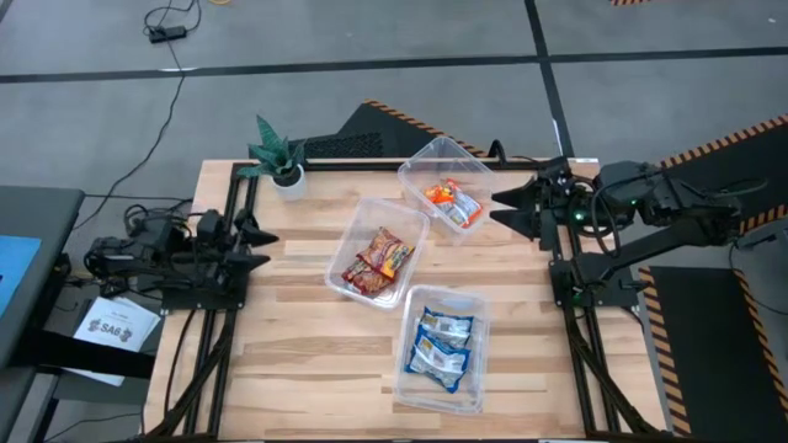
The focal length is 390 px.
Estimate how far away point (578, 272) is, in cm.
91.8
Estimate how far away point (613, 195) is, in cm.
53.2
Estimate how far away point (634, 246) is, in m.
0.837
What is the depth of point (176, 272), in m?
0.915
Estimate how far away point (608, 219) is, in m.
0.595
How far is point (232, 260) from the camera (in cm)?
71.9
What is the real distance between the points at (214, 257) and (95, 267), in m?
0.362
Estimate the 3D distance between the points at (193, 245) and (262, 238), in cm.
13.0
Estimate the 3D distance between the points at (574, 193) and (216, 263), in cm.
61.4
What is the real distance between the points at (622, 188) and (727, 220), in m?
0.305
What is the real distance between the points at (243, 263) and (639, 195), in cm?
65.5
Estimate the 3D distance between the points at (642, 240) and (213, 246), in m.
0.870
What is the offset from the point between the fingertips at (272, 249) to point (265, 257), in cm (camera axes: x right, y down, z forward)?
-0.7, 1.4, -2.3
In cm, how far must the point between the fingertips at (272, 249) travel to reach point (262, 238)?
3.8
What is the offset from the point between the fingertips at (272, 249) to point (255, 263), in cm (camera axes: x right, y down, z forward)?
-2.7, 2.6, -1.8
